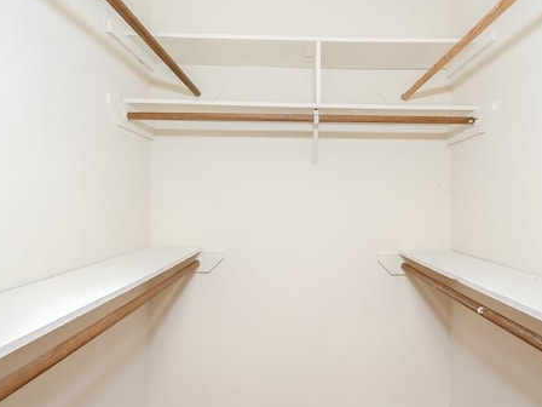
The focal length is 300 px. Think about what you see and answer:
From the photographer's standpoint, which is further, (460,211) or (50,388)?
(460,211)

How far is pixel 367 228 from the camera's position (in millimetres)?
1770

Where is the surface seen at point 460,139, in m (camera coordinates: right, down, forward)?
(1.05, -0.35, 1.55)

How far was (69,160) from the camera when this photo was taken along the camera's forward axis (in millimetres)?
1166

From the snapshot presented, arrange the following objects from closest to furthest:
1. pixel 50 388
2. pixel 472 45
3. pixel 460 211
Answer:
1. pixel 50 388
2. pixel 472 45
3. pixel 460 211

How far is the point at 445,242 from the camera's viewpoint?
1.73 m

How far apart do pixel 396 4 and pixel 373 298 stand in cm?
179

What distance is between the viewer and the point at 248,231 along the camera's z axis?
1829 mm

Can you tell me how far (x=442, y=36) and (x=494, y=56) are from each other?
558 millimetres

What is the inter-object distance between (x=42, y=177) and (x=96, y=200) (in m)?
0.28

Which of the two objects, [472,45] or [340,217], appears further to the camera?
[340,217]

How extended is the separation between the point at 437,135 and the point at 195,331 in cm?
187

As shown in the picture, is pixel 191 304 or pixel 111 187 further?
pixel 191 304

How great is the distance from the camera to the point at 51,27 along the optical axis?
1.07m

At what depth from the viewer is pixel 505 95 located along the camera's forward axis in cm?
119

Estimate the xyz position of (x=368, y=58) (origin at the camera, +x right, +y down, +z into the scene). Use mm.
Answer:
(560, -824, 1634)

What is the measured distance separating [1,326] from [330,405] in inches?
68.3

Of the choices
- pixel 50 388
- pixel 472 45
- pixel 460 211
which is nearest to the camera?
pixel 50 388

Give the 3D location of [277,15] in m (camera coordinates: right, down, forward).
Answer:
(0.05, -1.12, 1.76)

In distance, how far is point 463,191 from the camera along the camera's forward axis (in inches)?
61.2

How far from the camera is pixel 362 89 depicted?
1.77 m

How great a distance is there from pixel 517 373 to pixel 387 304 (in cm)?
68

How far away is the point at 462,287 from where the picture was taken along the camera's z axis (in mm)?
1550
